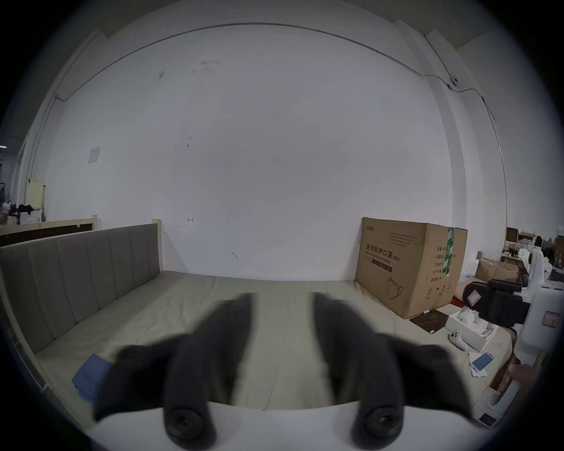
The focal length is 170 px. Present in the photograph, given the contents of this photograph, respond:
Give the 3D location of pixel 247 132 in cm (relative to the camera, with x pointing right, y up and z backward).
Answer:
(-24.9, 66.8, -105.3)

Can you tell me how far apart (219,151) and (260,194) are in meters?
0.432

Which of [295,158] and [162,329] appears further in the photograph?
[295,158]

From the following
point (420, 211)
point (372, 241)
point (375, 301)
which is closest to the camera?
point (375, 301)

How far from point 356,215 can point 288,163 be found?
63.4 cm

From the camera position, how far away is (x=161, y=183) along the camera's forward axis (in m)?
1.013

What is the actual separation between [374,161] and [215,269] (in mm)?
1480

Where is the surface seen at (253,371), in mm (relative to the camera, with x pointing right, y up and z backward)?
(-85, -432, -370)

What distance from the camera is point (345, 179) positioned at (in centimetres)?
114.6

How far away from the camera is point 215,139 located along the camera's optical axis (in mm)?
1034

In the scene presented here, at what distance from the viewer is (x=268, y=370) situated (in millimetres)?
379

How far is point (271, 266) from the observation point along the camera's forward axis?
1.140 metres

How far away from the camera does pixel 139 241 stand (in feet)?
2.515

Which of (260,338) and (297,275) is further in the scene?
(297,275)

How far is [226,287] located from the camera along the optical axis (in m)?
0.931

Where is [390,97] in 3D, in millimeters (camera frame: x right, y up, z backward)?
(1081, 1292, -1102)

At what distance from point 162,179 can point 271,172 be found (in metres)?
0.830

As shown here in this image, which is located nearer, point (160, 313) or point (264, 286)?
point (160, 313)

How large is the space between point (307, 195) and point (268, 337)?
897 mm

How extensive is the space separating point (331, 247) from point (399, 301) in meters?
0.605

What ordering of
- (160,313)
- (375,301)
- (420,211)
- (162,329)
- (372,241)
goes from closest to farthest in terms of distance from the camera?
(162,329), (160,313), (375,301), (372,241), (420,211)

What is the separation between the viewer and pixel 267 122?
3.476ft

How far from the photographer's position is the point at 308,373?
37.3cm
